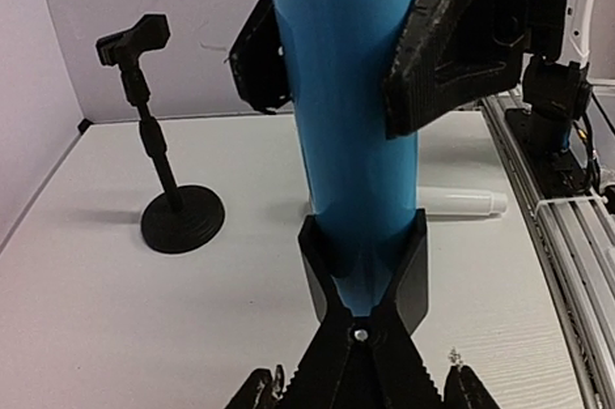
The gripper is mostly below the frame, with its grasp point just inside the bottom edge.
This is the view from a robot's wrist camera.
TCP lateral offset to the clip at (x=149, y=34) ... 8.3 inches left
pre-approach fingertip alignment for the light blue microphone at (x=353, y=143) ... 0.1 inches left; 1.9 inches up
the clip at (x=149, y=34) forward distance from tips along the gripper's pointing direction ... 13.8 inches
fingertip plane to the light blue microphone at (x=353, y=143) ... 1.3 inches
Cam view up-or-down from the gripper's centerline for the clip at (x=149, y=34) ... Up
